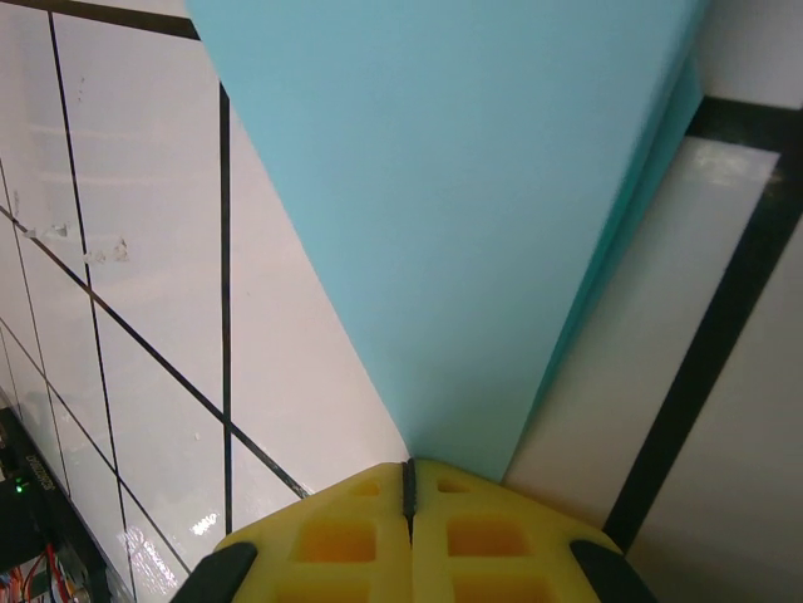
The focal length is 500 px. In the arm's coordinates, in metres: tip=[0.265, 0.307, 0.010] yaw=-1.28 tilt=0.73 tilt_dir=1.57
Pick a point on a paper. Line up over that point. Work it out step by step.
Paper: pixel (466, 189)
Going straight down, the gripper lands at: (419, 484)
Error right in the image: about 0.014 m
Error up in the image: about 0.055 m
Image right, in the arm's axes = (cos(yaw), sin(yaw)) = (cos(-1.28), sin(-1.28)) = (0.287, -0.958)
Image up, in the arm's axes = (-sin(yaw), cos(yaw)) = (0.958, 0.287)
Move = error right * image right + error up * image up = 0.014 * (0.287, -0.958) + 0.055 * (0.958, 0.287) = (0.057, 0.002) m
New position = tip + move = (0.265, 0.307) + (0.057, 0.002) = (0.322, 0.309) m
Length of the move = sqrt(0.057^2 + 0.002^2) = 0.057 m
Lined up already (within 0.02 m)? 0.057 >= 0.02, so no
